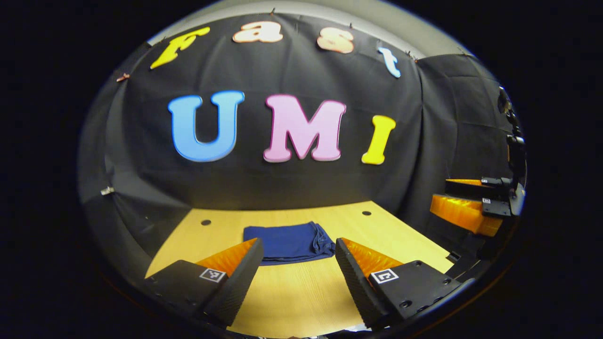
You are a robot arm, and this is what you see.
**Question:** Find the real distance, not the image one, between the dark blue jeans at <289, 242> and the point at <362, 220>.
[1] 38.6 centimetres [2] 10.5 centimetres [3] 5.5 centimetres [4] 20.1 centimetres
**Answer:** [1]

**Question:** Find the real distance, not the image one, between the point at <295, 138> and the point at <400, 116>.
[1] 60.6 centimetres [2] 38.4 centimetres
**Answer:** [1]

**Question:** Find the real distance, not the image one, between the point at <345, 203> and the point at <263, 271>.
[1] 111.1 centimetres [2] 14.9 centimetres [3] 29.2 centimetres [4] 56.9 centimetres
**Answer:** [4]

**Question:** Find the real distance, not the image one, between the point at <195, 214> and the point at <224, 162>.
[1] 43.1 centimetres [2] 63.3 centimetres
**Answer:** [1]

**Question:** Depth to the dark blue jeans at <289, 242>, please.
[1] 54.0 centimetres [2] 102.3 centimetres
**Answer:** [1]

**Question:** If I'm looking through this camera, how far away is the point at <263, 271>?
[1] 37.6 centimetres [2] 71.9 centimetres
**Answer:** [1]

